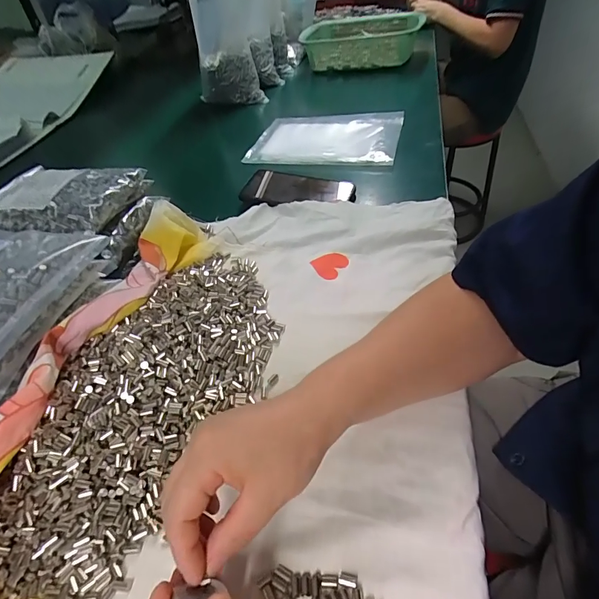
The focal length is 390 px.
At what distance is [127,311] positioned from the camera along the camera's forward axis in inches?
15.93

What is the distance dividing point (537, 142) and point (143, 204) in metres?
1.406

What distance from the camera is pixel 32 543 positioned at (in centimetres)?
27.4

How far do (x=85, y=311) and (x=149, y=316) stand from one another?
60 mm

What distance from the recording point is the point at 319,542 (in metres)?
0.264

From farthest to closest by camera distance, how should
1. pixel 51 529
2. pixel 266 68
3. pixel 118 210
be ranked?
pixel 266 68, pixel 118 210, pixel 51 529

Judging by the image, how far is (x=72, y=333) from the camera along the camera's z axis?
1.205 feet

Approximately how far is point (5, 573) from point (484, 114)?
1.415 meters

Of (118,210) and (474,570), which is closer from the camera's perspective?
(474,570)

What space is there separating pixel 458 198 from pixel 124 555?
5.859 ft

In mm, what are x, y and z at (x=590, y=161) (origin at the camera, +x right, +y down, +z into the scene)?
(1092, -518, 1447)

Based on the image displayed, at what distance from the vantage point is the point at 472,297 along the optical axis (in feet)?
0.977

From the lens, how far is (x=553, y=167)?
1.459 metres

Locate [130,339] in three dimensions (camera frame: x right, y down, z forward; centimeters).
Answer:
(-16.1, 3.8, 36.9)

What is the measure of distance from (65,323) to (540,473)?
489 millimetres

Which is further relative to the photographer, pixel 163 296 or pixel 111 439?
pixel 163 296

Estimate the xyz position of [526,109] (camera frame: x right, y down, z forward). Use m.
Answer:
(0.720, -0.601, 1.223)

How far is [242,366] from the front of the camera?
0.372 meters

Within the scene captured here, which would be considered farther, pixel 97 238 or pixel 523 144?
pixel 523 144

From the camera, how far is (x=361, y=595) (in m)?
0.241

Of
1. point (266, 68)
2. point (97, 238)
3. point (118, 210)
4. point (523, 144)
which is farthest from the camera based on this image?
point (523, 144)

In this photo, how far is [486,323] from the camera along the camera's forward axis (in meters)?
0.287

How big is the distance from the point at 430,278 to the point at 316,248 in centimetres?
14.2
